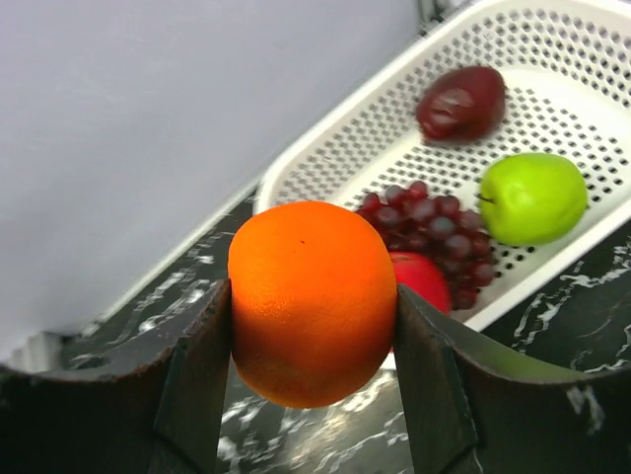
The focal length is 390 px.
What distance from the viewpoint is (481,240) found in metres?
0.32

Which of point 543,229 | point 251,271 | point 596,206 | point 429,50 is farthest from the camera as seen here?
point 429,50

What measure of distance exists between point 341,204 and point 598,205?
0.24 metres

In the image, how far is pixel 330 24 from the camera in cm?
48.1

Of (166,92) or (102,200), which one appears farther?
(102,200)

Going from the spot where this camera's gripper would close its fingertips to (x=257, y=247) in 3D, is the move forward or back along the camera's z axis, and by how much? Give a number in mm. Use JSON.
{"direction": "back", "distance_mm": 24}

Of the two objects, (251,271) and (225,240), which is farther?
(225,240)

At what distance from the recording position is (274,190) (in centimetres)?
38.3

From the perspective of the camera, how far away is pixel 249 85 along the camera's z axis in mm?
477

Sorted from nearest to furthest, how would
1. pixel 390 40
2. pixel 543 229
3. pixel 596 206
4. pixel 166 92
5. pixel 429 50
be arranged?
pixel 543 229 < pixel 596 206 < pixel 429 50 < pixel 166 92 < pixel 390 40

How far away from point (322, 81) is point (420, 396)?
0.50m

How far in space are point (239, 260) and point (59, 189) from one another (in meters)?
0.42

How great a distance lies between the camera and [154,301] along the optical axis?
1.621 ft

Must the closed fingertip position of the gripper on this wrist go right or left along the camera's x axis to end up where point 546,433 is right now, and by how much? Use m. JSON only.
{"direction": "right", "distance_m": 0.032}

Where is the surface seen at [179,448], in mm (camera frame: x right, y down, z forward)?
(-29, 42, 78)

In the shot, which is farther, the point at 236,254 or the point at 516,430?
the point at 236,254

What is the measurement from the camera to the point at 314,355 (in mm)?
114

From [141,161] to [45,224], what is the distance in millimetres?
135

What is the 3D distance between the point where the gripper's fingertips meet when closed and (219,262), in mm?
352

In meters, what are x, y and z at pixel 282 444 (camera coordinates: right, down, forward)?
(-0.035, 0.191, 0.361)

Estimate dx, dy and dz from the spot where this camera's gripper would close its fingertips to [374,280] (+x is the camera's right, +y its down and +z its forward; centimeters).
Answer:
(1.9, -0.7, -2.6)

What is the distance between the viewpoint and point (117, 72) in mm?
392

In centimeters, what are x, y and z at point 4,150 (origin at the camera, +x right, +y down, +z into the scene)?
(-31.7, -9.1, 38.4)

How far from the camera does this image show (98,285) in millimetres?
550

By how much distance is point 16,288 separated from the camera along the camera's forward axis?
1.611 feet

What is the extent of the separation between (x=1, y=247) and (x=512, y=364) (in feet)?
1.82

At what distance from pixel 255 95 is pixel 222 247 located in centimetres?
19.8
